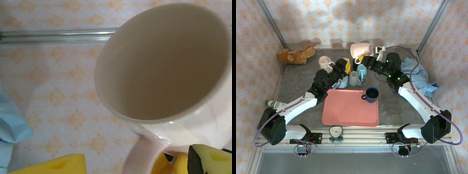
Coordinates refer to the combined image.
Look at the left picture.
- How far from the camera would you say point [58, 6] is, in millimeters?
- Roughly 705 mm.
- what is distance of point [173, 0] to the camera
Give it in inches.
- Roughly 27.3 in.
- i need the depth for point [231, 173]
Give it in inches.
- Roughly 2.8 in.
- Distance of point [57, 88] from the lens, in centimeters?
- Roughly 78.6 cm.
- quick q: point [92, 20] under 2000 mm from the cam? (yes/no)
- Yes.
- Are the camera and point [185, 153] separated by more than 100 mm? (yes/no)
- Yes.
